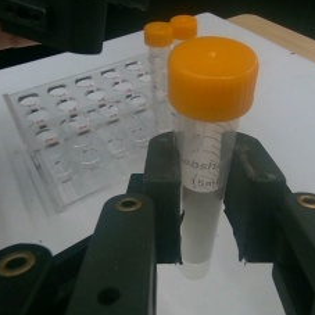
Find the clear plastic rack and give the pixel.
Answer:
(74, 143)

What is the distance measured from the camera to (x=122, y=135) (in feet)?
0.806

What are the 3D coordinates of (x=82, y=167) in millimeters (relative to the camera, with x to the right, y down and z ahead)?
(-59, 8, 244)

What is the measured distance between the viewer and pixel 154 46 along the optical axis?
21.6 cm

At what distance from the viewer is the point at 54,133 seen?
8.80 inches

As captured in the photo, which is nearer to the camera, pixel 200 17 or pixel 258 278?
pixel 258 278

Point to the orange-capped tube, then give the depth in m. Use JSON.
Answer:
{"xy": [205, 143], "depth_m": 0.068}

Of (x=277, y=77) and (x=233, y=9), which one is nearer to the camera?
(x=277, y=77)

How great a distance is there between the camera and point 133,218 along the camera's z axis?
68mm

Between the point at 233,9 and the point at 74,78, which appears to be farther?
the point at 233,9

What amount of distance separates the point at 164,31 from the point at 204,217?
0.161m

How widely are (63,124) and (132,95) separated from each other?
60 millimetres

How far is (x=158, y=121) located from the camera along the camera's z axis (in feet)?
0.857

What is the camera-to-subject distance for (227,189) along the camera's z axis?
0.089 meters

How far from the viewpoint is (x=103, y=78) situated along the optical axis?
274 mm

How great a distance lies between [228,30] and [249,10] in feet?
3.087

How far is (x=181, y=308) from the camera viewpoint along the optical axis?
0.636ft

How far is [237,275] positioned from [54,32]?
0.603 feet

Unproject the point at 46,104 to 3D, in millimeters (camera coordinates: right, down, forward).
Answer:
(-88, -42, 248)
